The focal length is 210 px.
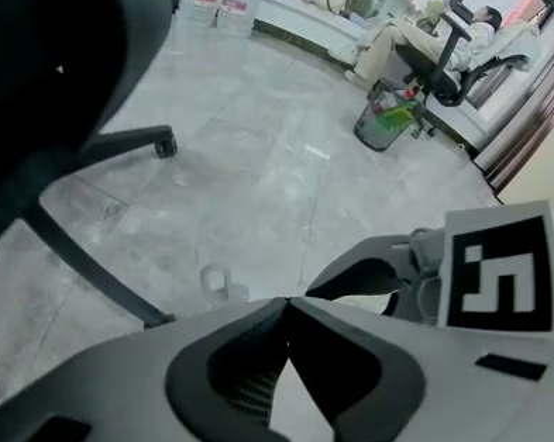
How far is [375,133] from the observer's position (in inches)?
33.87

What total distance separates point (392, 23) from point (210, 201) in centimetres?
163.9

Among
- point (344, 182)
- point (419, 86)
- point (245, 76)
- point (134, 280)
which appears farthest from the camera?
point (419, 86)

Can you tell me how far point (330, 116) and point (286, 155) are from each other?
1.509ft

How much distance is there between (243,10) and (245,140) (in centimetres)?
120.4

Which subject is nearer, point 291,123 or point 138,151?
point 138,151

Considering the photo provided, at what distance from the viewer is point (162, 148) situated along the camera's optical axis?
0.486 m

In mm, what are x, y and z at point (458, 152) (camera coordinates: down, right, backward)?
(-615, 1751, -1585)

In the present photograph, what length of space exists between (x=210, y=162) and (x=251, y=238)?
24.8 cm

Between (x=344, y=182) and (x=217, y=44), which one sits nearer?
(x=344, y=182)

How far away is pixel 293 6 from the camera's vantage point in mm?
1201

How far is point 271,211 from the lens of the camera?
555mm

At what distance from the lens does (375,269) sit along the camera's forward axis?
19.4 cm

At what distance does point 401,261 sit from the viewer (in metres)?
0.165

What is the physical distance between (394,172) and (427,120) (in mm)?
1397

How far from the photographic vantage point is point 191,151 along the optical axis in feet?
1.836

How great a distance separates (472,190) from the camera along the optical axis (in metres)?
1.229

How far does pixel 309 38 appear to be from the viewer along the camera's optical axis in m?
1.396

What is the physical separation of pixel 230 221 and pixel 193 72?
29.55 inches

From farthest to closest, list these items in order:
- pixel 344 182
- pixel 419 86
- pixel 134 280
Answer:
pixel 419 86 > pixel 344 182 > pixel 134 280

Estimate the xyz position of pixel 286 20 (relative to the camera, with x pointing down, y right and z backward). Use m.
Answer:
(-1.654, 0.068, -1.308)

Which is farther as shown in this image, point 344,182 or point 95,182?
point 344,182

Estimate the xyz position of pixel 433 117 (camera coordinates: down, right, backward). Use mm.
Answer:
(-973, 1523, -1616)
